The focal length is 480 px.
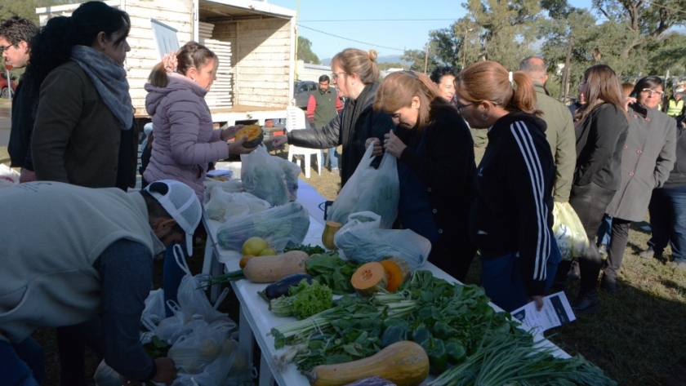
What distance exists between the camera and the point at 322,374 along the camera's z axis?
4.72 ft

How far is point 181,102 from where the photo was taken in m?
2.88

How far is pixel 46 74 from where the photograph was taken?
2459 mm

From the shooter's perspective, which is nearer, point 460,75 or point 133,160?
point 460,75

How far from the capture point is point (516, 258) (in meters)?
2.18

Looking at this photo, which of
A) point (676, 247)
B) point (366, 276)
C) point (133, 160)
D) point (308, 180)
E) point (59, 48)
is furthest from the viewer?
point (308, 180)

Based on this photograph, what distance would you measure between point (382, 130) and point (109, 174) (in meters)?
1.62

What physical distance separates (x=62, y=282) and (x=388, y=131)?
6.72 feet

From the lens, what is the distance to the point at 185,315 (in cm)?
265

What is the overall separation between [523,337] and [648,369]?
240 centimetres

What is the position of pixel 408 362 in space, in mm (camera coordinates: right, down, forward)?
(195, 503, 1434)

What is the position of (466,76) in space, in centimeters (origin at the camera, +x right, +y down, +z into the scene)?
(57, -54, 222)

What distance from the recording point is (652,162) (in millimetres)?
4586

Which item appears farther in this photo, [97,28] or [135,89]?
[135,89]

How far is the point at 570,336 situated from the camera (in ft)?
12.3

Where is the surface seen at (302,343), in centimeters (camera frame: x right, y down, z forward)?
(-14, 51, 164)

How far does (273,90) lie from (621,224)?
7.07m

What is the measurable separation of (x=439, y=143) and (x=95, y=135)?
1.78 metres

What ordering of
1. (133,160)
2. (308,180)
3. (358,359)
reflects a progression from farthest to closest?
(308,180) → (133,160) → (358,359)

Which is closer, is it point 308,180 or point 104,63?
point 104,63

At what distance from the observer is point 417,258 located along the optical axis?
233 cm

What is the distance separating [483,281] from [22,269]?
1883 mm

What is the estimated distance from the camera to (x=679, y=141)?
520cm
